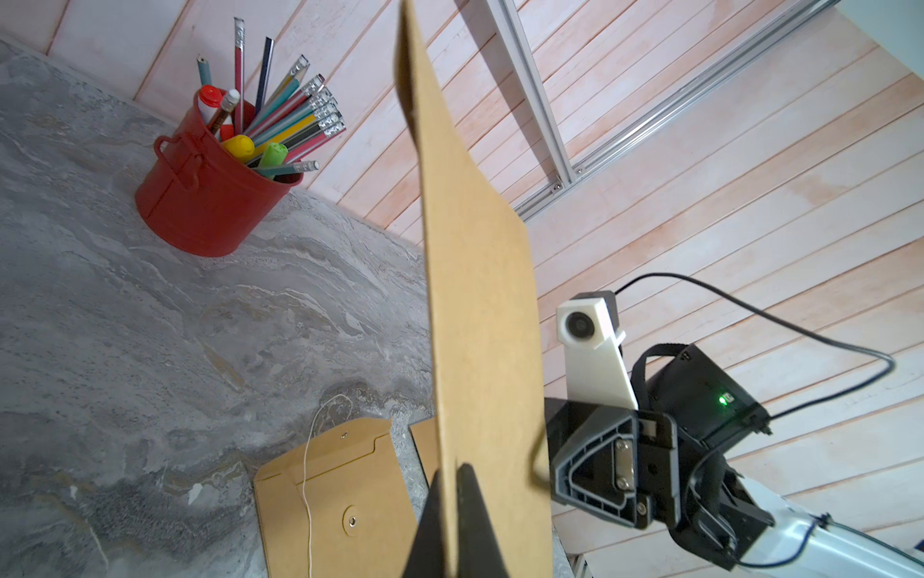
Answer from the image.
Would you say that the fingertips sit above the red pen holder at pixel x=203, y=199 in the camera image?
No.
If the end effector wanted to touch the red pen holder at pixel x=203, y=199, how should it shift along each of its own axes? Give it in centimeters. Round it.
In the gripper frame, the offset from the fingertips to the red pen holder at pixel x=203, y=199 is 21cm to the left, 3cm up and 22cm forward.
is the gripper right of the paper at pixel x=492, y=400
no
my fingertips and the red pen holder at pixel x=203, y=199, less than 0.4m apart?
yes
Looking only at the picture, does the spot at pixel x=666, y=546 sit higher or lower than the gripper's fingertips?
The spot at pixel x=666, y=546 is lower in the picture.
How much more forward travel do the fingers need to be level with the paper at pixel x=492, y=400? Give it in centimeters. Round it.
The remaining forward travel before the fingers are even with the paper at pixel x=492, y=400 is 4cm.
